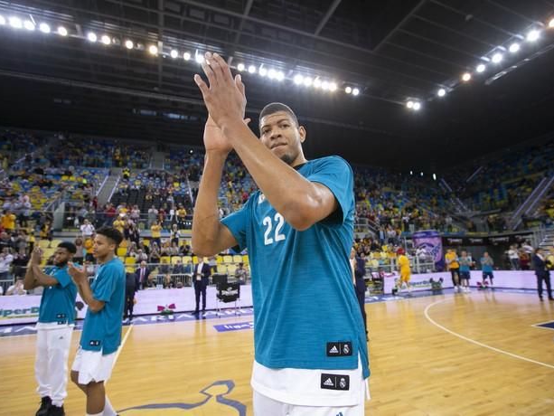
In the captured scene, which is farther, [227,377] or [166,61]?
[166,61]

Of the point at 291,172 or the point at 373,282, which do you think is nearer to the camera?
the point at 291,172

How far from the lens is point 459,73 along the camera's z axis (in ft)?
53.3

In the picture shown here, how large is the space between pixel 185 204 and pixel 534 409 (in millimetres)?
16462

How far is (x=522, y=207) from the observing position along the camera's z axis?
73.6ft

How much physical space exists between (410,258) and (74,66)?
1997 cm

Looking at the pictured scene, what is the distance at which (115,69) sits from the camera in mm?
16175

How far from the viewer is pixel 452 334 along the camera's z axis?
266 inches

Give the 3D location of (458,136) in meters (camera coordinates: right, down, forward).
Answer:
(14.65, -5.79, 24.64)

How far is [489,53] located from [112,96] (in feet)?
67.4

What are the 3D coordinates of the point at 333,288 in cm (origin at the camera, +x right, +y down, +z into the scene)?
(20, 29, 109)

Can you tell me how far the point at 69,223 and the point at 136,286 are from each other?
5727 millimetres

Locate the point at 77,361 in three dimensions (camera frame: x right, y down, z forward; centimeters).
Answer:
(-204, 156, 315)

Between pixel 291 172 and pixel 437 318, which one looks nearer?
pixel 291 172

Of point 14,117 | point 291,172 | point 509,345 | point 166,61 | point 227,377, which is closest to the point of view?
point 291,172

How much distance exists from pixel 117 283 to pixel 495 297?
1352cm

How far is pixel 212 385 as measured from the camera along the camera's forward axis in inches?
172

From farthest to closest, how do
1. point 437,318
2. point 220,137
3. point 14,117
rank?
point 14,117 > point 437,318 > point 220,137

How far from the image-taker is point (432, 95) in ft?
60.4

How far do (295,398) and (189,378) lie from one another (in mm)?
4410

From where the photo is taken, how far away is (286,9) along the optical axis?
12521mm

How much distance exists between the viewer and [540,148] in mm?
25131

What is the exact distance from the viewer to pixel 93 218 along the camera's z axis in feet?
45.2
